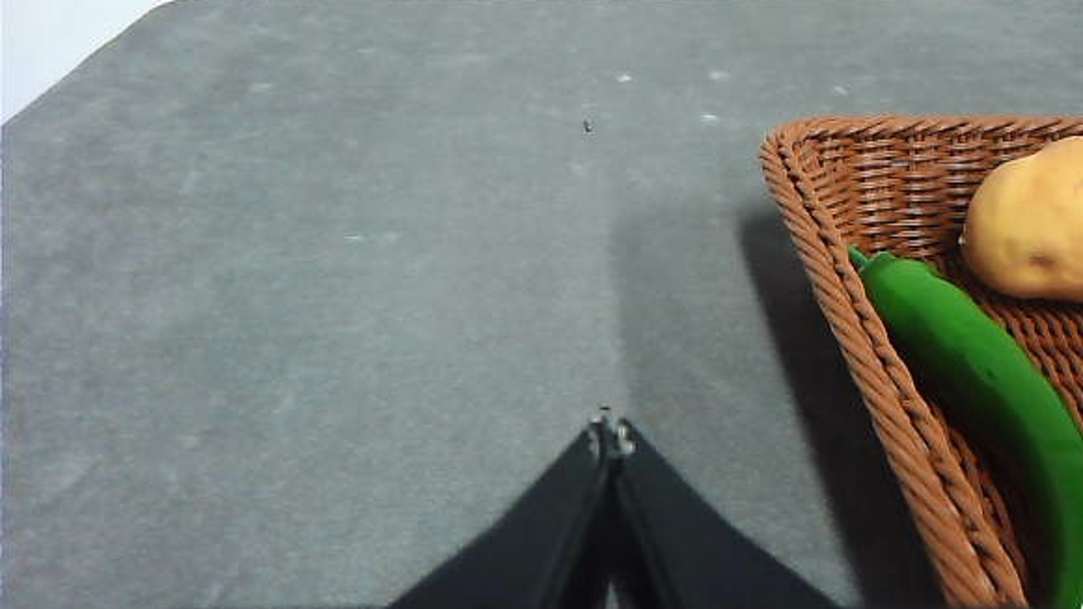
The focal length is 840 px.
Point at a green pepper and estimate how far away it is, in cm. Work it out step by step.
Position in the image: (992, 392)
Endpoints: (968, 436), (1051, 386)
Size in pixels = √((1051 − 968)² + (436 − 386)²) = 97 px
Real size ≈ 3.0 cm
Depth = focal length × real size ÷ size in pixels = 840 × 3.0 ÷ 97 = 26.0 cm
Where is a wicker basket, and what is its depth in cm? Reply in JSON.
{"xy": [888, 181], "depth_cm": 36.9}
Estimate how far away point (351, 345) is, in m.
0.330
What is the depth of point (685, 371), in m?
0.321
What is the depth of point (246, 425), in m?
0.293
